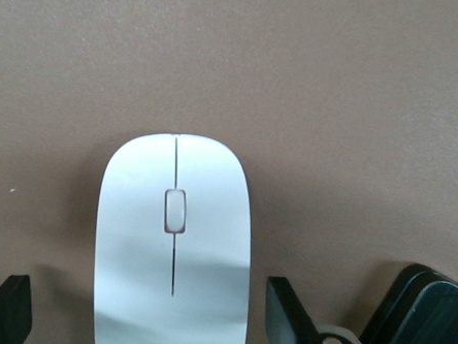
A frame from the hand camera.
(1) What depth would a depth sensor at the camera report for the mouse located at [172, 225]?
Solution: approx. 6 in
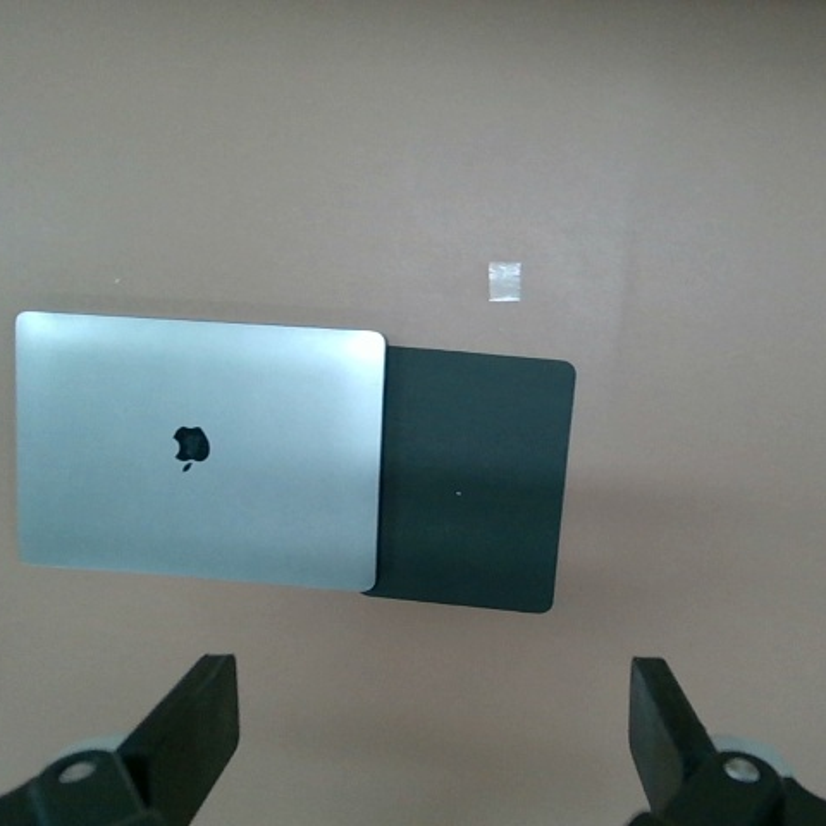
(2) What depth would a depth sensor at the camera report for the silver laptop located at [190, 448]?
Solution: approx. 21 in
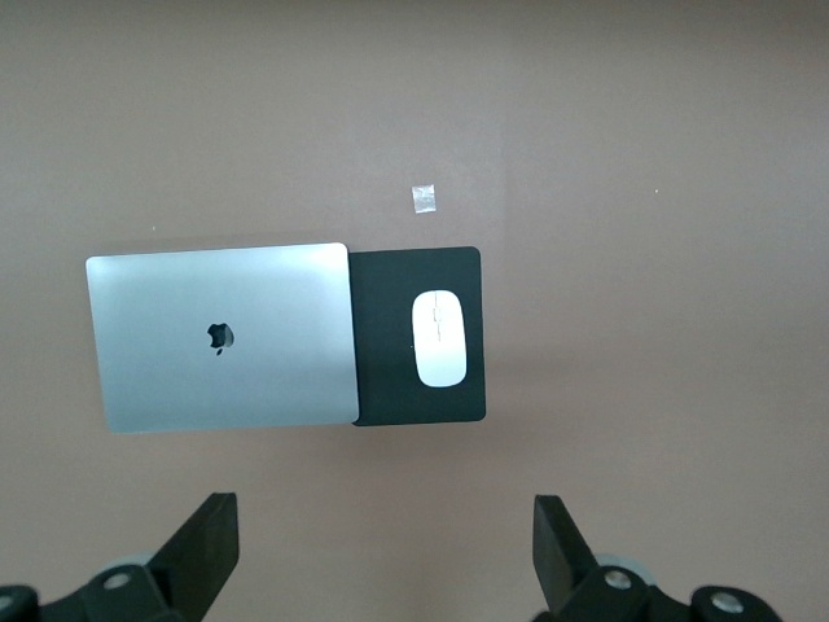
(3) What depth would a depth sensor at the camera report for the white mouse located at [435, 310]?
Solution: approx. 23 in
